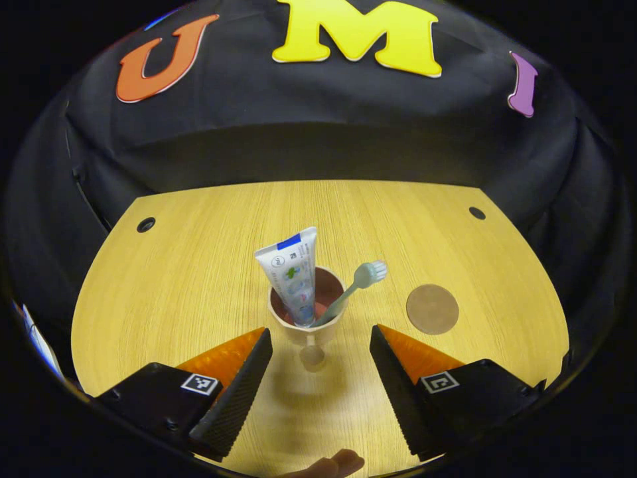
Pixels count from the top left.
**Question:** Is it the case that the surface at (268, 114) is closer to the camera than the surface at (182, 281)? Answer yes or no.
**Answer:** No

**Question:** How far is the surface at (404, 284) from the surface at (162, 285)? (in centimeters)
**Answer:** 39.1

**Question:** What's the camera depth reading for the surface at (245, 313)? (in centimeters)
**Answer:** 25.8

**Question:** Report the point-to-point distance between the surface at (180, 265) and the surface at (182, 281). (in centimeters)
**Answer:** 3.9

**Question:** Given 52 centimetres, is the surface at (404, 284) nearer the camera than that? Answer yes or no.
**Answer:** Yes

